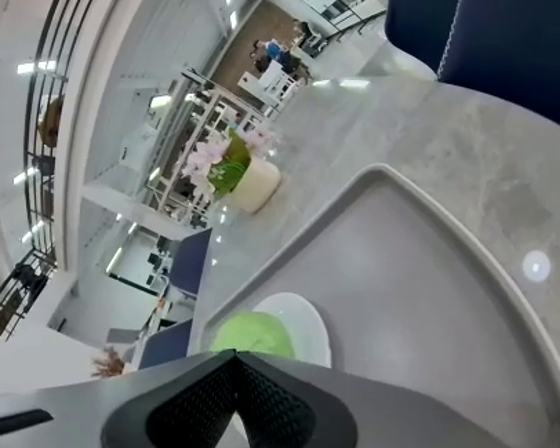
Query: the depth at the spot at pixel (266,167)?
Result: About 46.9 cm
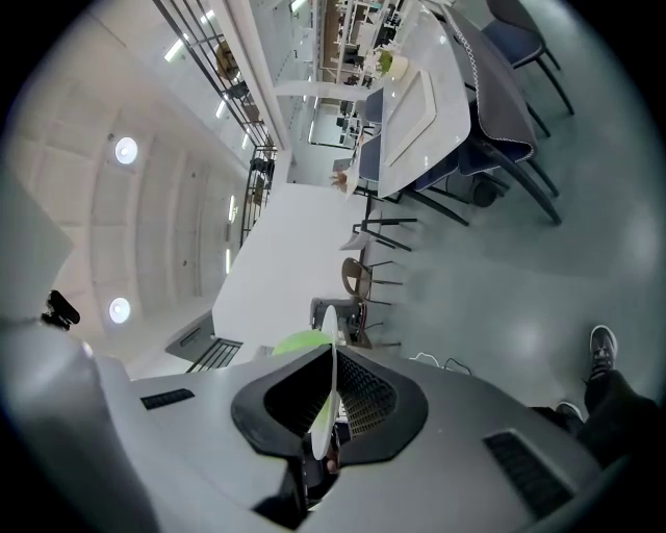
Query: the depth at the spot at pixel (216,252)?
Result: About 610.5 cm
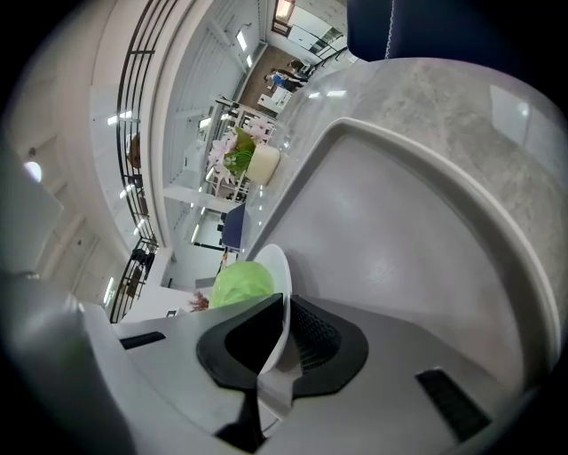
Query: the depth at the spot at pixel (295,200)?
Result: About 20.3 cm
